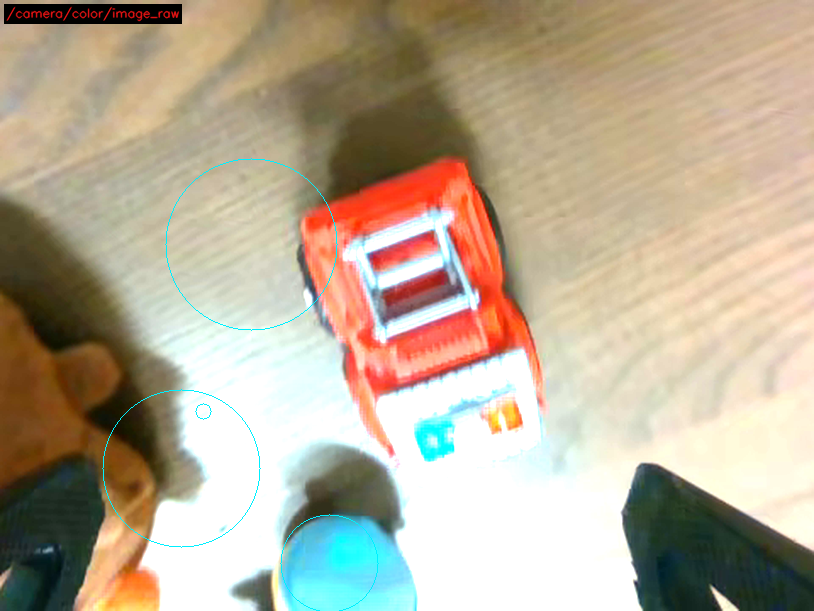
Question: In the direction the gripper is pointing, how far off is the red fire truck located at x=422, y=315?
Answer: about 5.7 cm

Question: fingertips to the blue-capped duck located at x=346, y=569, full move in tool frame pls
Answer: left 0.3 cm; down 9.4 cm; forward 6.4 cm

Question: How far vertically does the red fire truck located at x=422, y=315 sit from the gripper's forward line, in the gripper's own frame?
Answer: up 0.9 cm

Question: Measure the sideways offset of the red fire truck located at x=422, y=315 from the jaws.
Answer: right 1.7 cm

